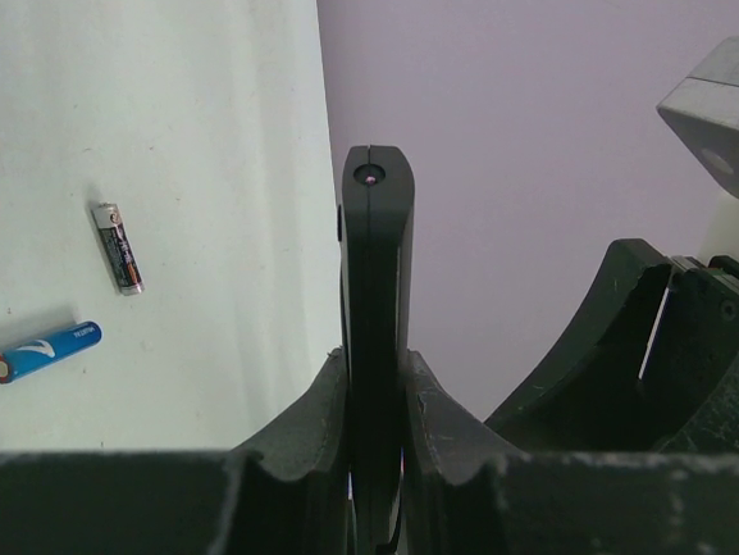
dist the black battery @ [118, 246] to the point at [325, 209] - 38.9 cm
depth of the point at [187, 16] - 32.0 cm
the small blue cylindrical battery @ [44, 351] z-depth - 18.3 cm
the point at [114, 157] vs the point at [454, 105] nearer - the point at [114, 157]
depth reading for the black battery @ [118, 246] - 23.0 cm
